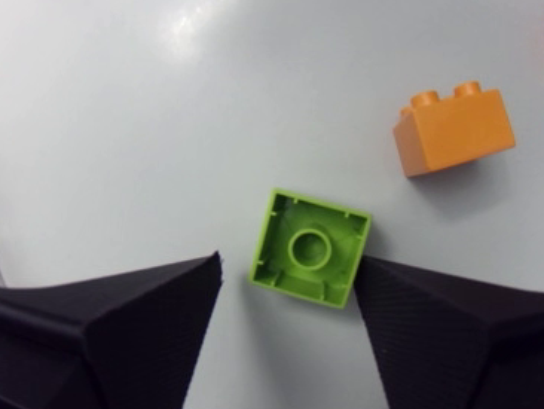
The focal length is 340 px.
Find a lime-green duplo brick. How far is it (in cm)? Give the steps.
Pixel: (315, 231)
Edges: (297, 297), (323, 201)
Span in the image = √((323 - 297)² + (297 - 201)²) = 99 px
Physical span ≈ 3.2 cm
Distance from the camera = focal length · physical span / span in the image = 340 · 3.2 / 99 = 11.0 cm
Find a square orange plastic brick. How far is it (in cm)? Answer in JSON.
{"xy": [454, 130], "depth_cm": 8.9}
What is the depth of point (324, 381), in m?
0.120
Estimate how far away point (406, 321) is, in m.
0.070
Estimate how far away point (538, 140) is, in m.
0.113
